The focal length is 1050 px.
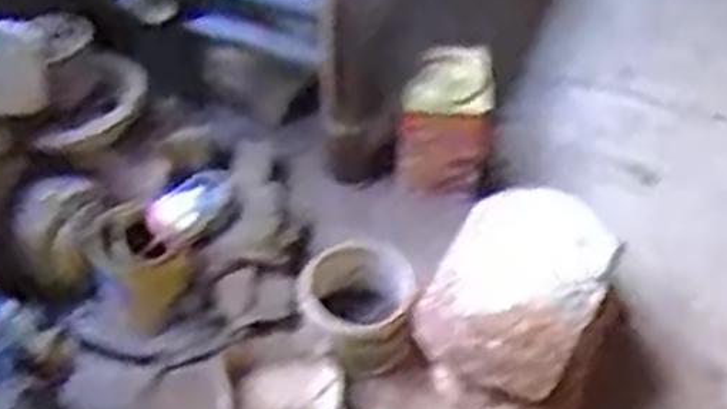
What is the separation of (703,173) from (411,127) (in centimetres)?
59.7

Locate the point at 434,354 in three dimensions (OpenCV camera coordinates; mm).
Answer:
(108, 229, 1608)

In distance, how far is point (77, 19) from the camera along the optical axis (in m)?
1.846

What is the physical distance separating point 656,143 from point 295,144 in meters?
0.708

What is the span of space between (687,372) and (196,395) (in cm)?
81.2

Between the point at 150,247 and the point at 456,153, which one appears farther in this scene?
the point at 456,153

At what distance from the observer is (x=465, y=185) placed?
6.374 feet

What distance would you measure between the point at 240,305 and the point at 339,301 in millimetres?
189

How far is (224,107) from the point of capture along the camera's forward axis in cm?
212.7

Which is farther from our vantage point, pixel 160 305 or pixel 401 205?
pixel 401 205

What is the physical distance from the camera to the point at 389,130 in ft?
6.492

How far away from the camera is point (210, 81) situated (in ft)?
6.798

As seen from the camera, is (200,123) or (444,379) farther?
(200,123)

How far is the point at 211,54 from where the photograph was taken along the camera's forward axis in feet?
6.627

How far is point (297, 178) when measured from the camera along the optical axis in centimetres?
203.1

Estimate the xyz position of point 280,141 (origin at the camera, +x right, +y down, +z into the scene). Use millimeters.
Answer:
(-163, -123, 2066)

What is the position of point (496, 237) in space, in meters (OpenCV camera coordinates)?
(0.207, 0.051, 1.625)

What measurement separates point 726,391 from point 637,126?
1.901ft

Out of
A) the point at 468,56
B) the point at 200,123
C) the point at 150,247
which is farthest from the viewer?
the point at 200,123

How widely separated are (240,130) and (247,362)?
0.631 meters

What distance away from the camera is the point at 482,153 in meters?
1.933

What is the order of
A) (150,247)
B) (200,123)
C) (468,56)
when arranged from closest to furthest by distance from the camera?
(150,247) → (468,56) → (200,123)

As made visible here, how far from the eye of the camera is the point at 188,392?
1673 millimetres
